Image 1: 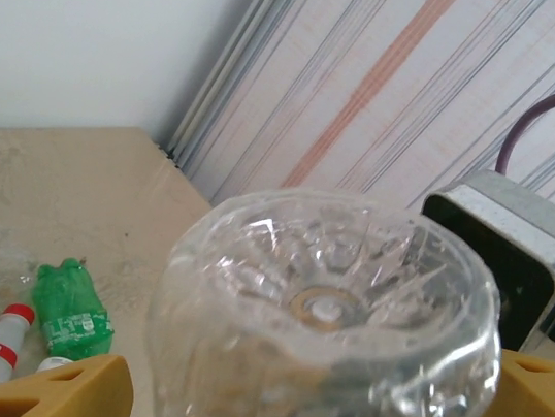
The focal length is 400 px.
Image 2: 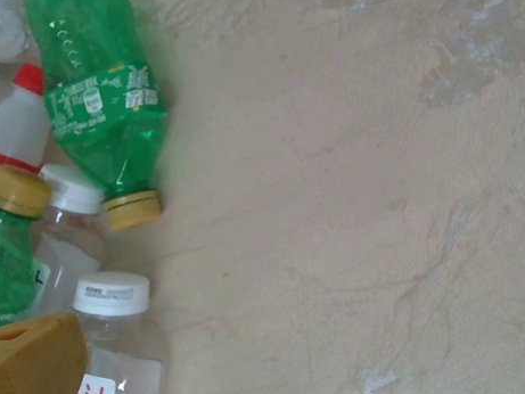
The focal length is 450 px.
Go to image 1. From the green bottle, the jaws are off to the right as seen in the photo.
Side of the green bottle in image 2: left.
